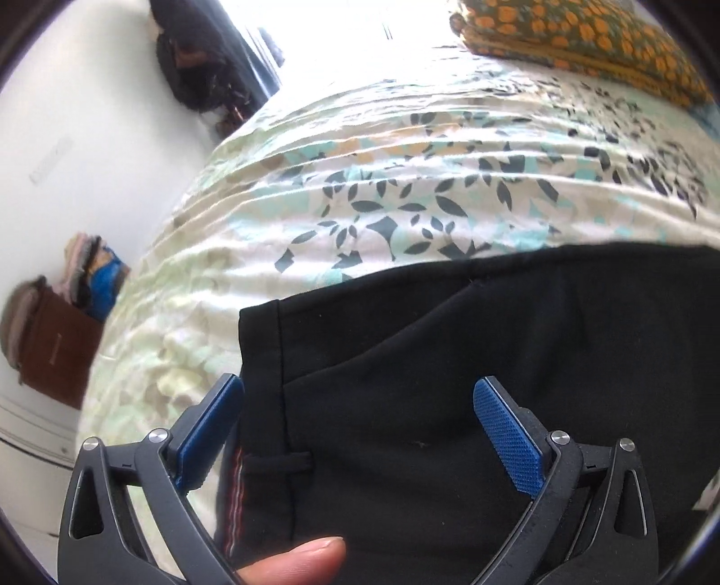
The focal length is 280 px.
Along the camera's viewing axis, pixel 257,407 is 15.3 cm out.
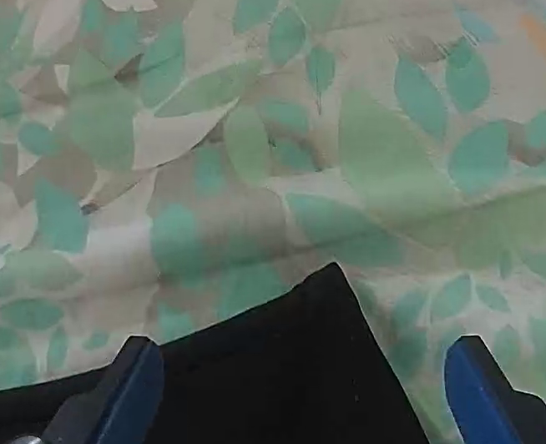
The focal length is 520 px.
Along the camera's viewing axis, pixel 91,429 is 8.1 cm out.
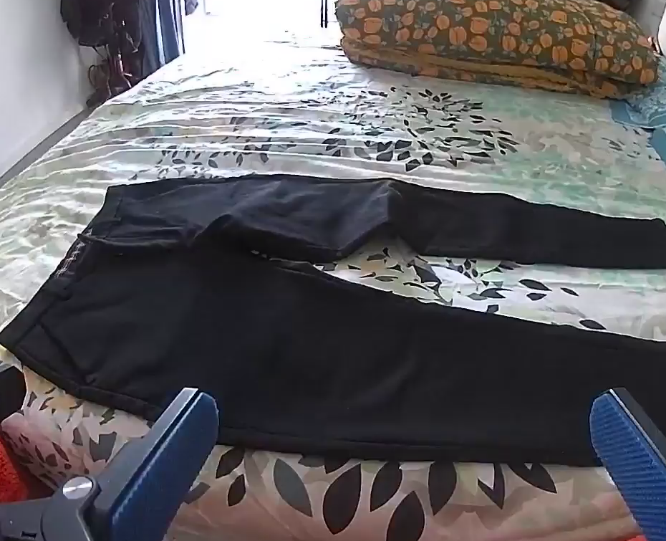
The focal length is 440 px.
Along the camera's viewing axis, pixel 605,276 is 50.1 cm out.
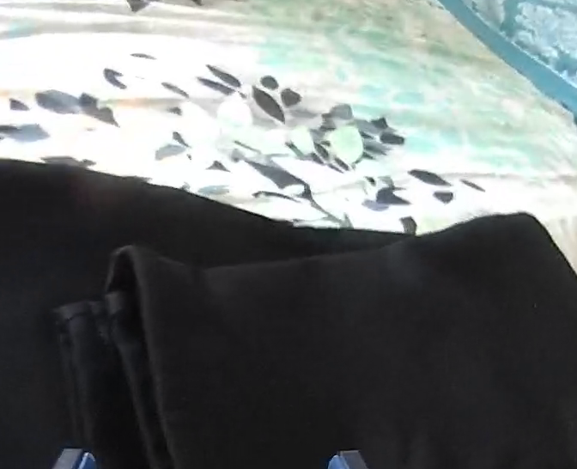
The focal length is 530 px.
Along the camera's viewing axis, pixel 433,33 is 73.7 cm out.
